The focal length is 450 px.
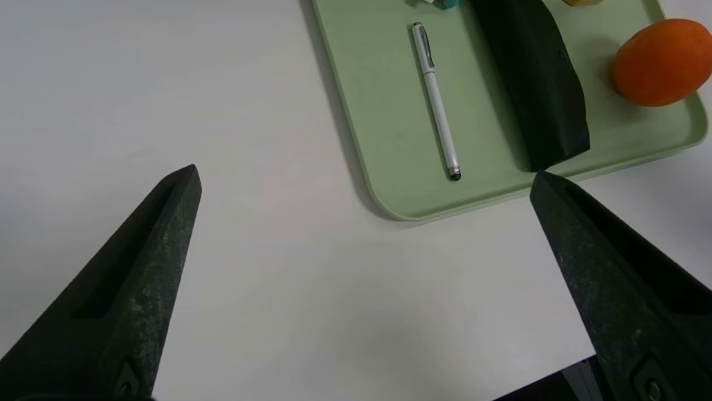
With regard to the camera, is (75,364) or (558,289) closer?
(75,364)

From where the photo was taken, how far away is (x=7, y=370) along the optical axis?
62mm

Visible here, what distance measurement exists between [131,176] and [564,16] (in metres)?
0.42

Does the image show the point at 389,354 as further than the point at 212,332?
Yes

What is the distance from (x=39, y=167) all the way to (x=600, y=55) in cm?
49.3

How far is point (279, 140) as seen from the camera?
1.068ft

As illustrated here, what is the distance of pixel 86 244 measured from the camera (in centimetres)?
26.8

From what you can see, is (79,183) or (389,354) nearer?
(79,183)

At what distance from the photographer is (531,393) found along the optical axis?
349mm

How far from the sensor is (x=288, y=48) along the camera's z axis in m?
0.34

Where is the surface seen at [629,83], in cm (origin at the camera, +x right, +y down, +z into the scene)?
(25.0, -10.7, 42.0)

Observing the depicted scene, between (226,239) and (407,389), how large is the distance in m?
0.16

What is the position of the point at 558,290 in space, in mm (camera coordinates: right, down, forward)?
(165, 74, 376)

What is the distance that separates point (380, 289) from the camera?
326 millimetres

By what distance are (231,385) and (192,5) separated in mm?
271

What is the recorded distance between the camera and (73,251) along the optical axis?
265mm

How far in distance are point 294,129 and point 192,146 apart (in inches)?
2.92

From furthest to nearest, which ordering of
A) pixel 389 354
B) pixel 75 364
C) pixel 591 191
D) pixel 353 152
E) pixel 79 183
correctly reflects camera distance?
1. pixel 591 191
2. pixel 353 152
3. pixel 389 354
4. pixel 79 183
5. pixel 75 364

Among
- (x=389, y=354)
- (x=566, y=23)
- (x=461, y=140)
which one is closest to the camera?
(x=389, y=354)

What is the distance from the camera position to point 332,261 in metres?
0.32

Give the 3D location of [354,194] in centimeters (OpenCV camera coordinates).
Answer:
(-0.2, -0.4, 33.5)

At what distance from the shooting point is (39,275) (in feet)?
0.84

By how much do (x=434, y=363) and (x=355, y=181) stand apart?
0.14 m
